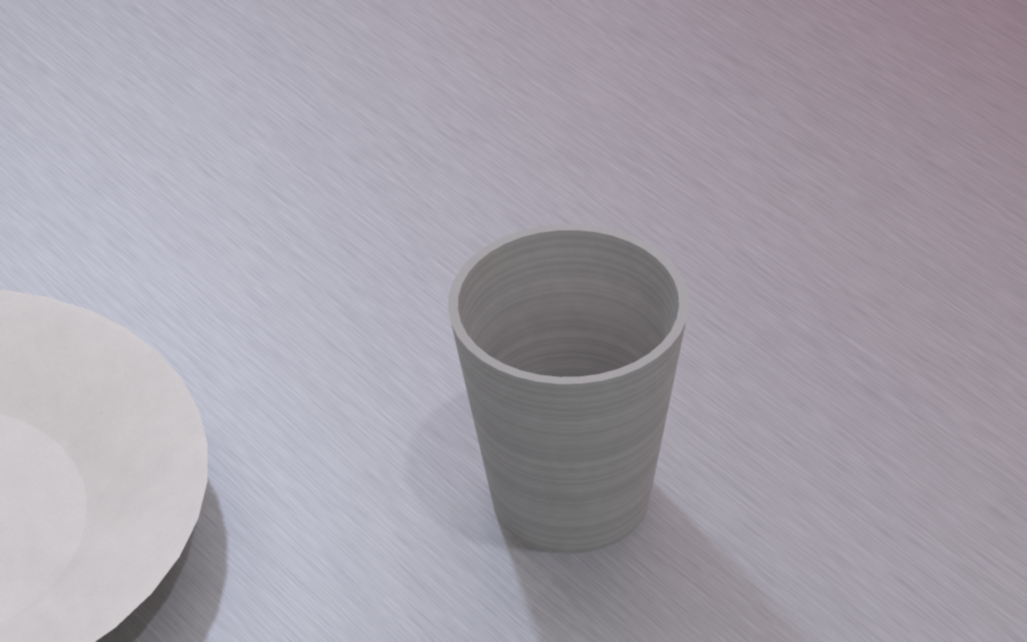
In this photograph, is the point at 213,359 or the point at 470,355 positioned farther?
the point at 213,359

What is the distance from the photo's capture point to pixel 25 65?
1036mm

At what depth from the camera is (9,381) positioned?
0.887m

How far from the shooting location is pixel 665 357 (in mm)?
781

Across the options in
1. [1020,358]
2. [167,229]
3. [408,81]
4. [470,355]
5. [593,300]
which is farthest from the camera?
[408,81]

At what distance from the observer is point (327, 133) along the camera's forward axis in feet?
3.276

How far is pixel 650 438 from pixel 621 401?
3.2 centimetres

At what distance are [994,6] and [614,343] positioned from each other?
0.296 m

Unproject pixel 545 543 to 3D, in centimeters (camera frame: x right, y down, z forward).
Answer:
(1.0, 7.1, 83.2)

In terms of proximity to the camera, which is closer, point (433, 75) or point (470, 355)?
point (470, 355)

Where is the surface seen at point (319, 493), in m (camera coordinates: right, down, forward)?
(-0.063, 0.056, 0.856)

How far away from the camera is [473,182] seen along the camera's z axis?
3.196 ft

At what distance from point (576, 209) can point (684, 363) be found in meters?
0.091

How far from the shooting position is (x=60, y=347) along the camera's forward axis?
2.914 feet

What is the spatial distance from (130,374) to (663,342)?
0.197 metres

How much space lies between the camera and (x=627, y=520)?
0.831 metres

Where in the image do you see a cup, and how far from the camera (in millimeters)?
[569, 429], 785 millimeters

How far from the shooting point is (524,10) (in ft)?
3.464
